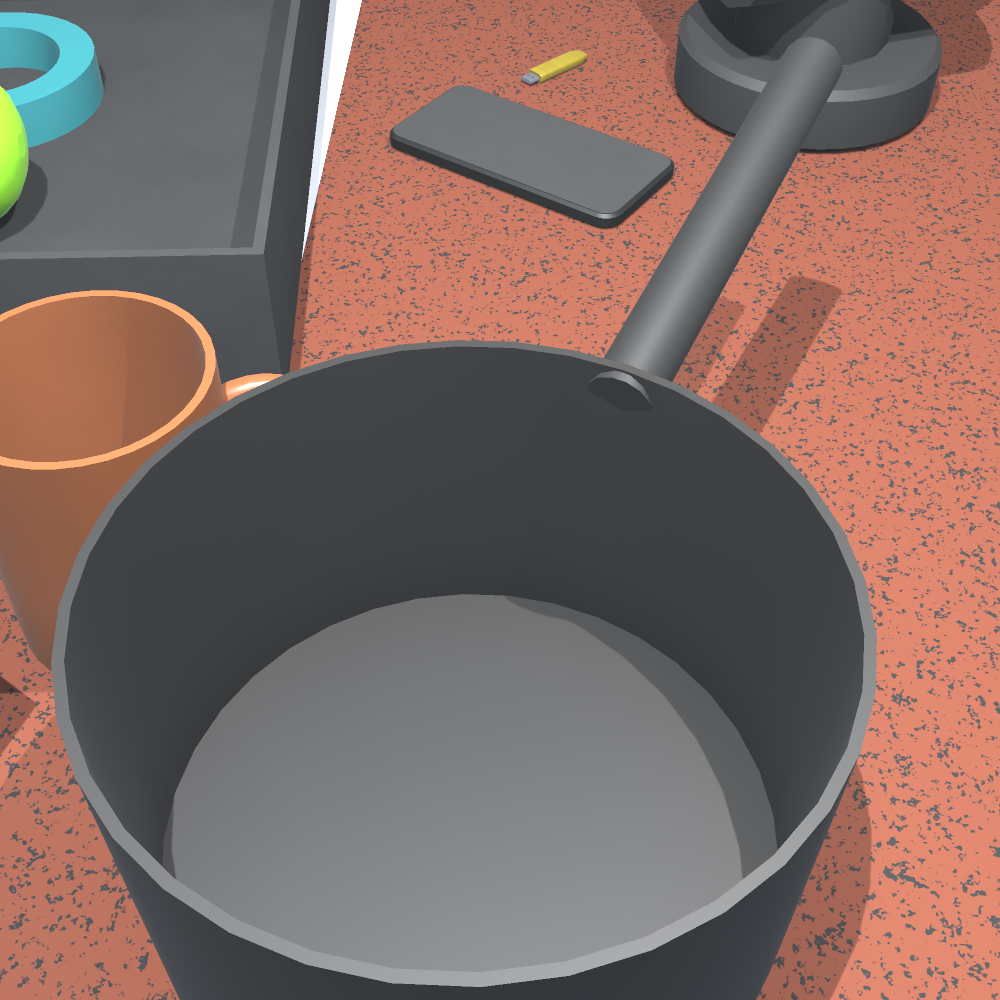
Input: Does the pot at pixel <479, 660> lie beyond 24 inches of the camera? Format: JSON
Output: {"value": false}
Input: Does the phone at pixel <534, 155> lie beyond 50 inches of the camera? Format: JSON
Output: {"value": false}
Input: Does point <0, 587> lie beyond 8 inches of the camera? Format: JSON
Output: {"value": true}
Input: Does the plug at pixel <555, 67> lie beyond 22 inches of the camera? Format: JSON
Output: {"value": true}
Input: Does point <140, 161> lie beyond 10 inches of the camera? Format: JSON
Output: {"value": true}
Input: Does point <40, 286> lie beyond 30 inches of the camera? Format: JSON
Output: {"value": false}
